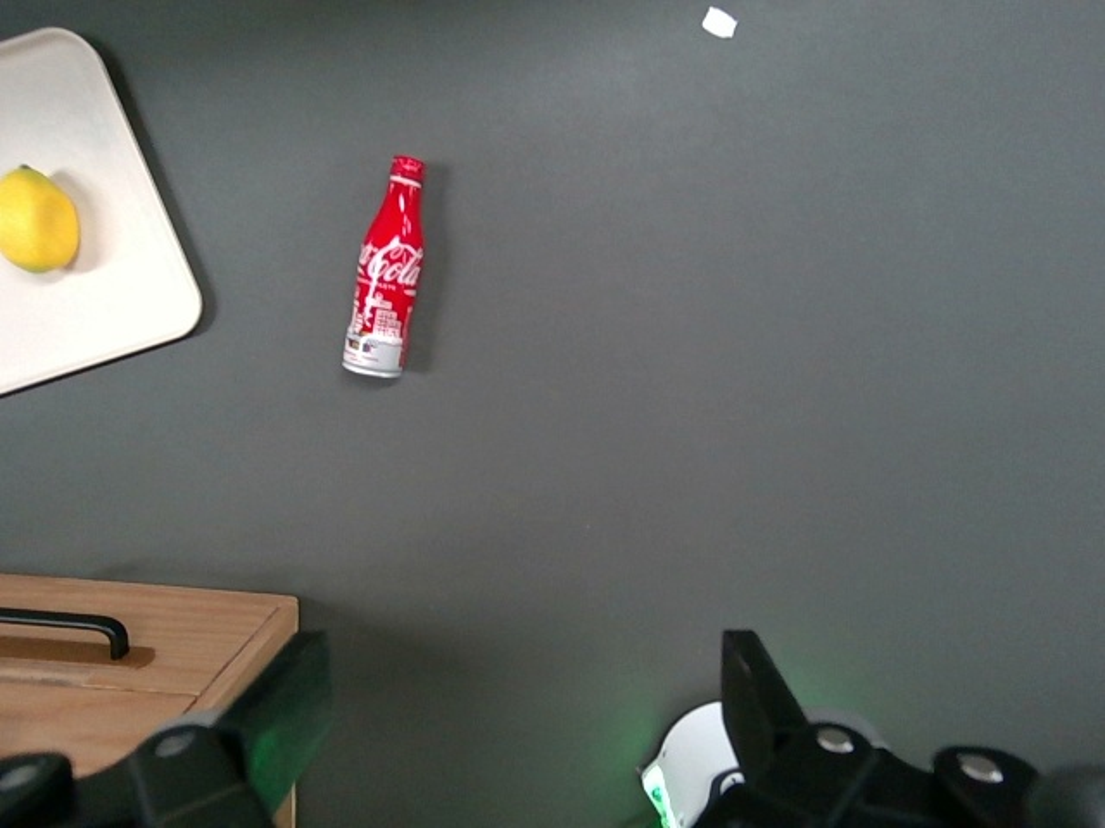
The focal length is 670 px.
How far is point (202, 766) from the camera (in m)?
0.091
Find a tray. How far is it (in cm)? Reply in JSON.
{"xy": [87, 311], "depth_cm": 56.2}
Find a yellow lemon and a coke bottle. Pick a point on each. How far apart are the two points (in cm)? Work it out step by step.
Yellow lemon: pixel (35, 218), depth ≈ 51.6 cm
Coke bottle: pixel (389, 266), depth ≈ 53.9 cm
Difference in the image plane ≈ 27.4 cm
Depth difference = 53.9 − 51.6 = 2.3 cm
Straight-line distance = √(difference in the image plane² + depth difference²) = √(27.4² + 2.3²) = 27.5 cm
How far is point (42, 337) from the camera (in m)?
0.566
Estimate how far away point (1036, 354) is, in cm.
60.5
